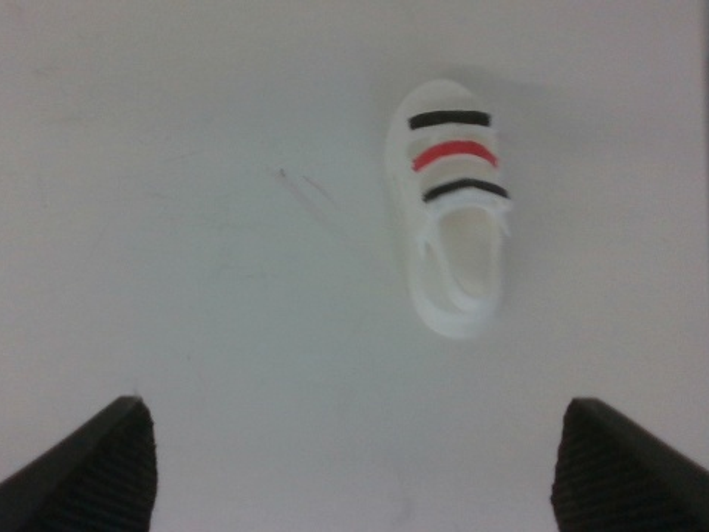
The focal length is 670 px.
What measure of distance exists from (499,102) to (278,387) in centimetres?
19.6

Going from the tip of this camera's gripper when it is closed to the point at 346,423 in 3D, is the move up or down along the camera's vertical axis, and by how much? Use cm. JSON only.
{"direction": "down", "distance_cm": 4.9}

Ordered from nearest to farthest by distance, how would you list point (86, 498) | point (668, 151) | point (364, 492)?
point (86, 498) → point (364, 492) → point (668, 151)

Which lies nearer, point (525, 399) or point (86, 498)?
point (86, 498)

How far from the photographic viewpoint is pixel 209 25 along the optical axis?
0.372 metres

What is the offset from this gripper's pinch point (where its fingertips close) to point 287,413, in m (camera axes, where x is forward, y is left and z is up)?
(0.222, 0.035, -0.044)

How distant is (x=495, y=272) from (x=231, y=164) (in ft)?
0.494

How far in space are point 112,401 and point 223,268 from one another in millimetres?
88

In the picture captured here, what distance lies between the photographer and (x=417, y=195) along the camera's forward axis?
1.092 feet

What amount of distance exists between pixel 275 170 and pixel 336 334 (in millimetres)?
95

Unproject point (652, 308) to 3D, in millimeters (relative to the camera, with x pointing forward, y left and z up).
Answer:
(360, -156, -22)

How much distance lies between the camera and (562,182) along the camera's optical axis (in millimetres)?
369

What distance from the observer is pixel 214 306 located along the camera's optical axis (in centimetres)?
34.7

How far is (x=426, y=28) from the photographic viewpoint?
1.242ft

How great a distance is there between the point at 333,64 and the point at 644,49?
6.88 inches

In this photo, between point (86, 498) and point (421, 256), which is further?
point (421, 256)

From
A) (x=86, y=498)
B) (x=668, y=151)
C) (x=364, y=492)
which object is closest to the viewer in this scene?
(x=86, y=498)

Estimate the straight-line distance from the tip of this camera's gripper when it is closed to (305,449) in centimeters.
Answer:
22.9

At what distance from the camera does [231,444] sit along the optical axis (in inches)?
13.24

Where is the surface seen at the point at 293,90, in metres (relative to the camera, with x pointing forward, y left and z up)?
(0.369, 0.034, 0.097)

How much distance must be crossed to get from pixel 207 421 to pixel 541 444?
0.170m

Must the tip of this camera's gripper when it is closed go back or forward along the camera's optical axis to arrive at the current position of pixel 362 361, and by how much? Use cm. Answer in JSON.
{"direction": "forward", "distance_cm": 22.8}

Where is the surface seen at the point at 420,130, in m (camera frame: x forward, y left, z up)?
(0.340, -0.033, 0.068)

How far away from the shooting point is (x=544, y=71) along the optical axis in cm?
37.8

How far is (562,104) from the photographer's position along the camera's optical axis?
0.376 metres

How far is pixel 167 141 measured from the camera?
360mm
